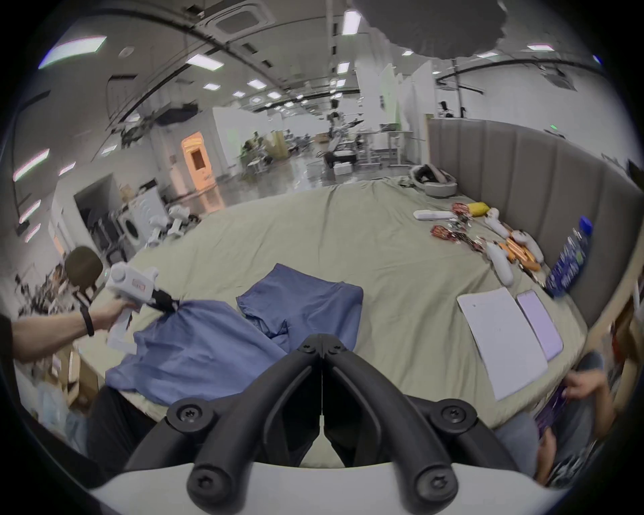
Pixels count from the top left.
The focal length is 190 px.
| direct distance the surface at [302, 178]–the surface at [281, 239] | 352.2cm |
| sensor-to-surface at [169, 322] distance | 36.3cm |
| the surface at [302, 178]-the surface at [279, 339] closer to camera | the surface at [279, 339] |
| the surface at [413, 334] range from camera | 28.4cm |
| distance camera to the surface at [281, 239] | 61.7cm |
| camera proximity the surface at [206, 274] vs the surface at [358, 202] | the surface at [206, 274] |
